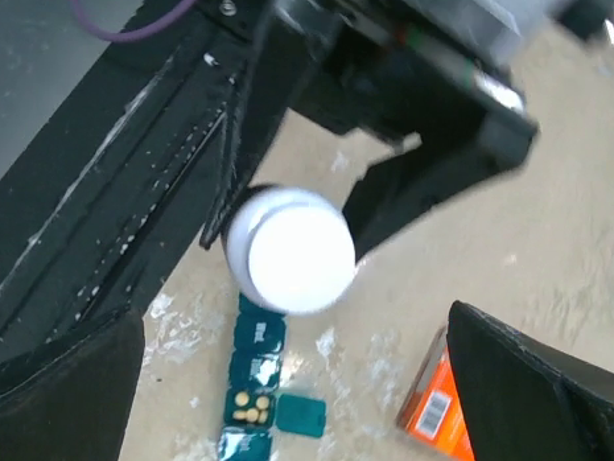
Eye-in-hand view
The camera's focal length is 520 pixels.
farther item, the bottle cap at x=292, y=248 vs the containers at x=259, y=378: The containers
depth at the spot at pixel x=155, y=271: 421 mm
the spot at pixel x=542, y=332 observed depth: 475 mm
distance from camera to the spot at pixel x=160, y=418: 400 mm
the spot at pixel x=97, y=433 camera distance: 111 mm
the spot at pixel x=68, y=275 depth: 403 mm
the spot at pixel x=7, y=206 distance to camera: 401 mm
